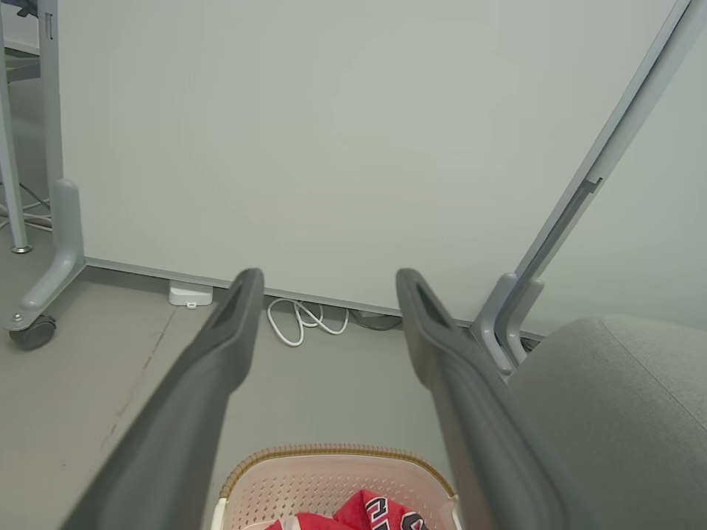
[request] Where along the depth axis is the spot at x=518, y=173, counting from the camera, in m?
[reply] 0.727 m
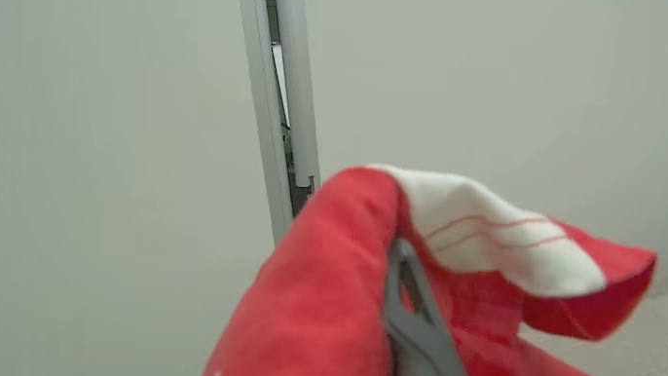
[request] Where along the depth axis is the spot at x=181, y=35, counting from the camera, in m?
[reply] 0.601 m
